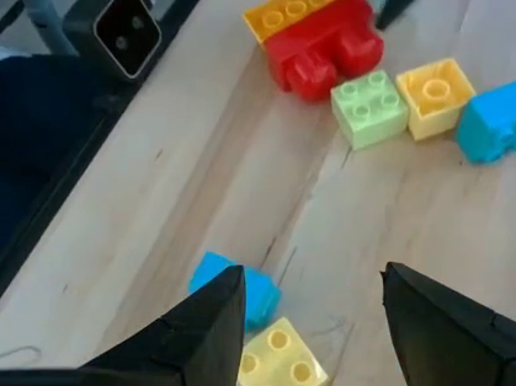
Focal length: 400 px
Q1. Does the light green block at [370, 108] stretch wider than 0.7 in? Return a boolean.
A1. true

Q2. What depth would a depth sensor at the camera report for the blue block at [504, 114]?
A2. around 7 in

Q3. Looking at this photo, what's the depth of the red block at [326, 49]?
A3. around 9 in

